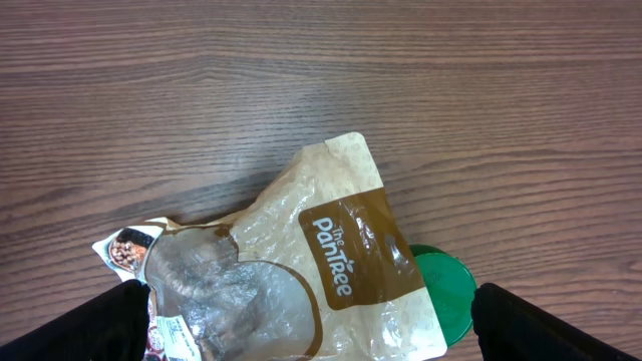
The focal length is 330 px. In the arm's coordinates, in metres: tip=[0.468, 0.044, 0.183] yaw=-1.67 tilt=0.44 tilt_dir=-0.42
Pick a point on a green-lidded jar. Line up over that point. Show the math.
Green-lidded jar: at (448, 279)
Spot straight below the gripper: (291, 230)
Gap right in the image ≈ 0.100 m
Gap up in the image ≈ -0.030 m
Image right, in the arm's axes = (cos(yaw), sin(yaw)) = (cos(-1.67), sin(-1.67)) = (-0.099, -0.995)
Image up, in the arm's axes = (-sin(yaw), cos(yaw)) = (0.995, -0.099)
Move = gap right * image right + gap up * image up = 0.100 * (-0.099, -0.995) + (-0.030) * (0.995, -0.099) = (-0.040, -0.097) m
Goal = tip + move = (0.468, 0.044) + (-0.040, -0.097) = (0.428, -0.053) m
Distance to move = sqrt((-0.040)^2 + (-0.097)^2) = 0.105 m
Lined up to begin with (within 0.02 m)? 0.105 >= 0.02, so no
